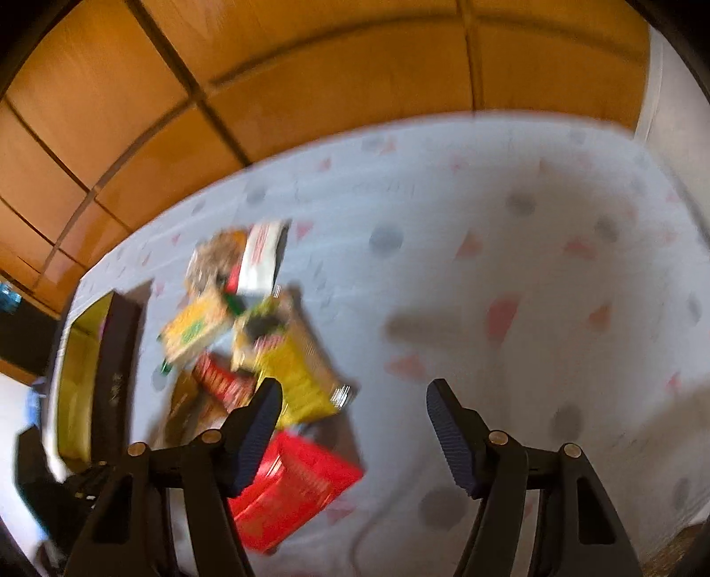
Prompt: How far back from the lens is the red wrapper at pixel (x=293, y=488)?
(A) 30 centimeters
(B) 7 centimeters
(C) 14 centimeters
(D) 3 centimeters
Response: C

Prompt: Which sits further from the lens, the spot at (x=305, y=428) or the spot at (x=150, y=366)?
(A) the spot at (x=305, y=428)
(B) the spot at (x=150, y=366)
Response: B

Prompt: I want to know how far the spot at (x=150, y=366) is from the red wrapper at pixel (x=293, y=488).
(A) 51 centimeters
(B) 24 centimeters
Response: B

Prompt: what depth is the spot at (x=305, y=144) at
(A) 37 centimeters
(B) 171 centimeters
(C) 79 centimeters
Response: A

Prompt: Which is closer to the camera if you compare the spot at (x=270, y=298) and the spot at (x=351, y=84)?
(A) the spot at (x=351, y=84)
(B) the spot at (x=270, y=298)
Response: B

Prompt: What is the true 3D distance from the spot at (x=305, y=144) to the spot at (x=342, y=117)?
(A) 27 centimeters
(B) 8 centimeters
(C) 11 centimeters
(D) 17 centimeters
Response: B

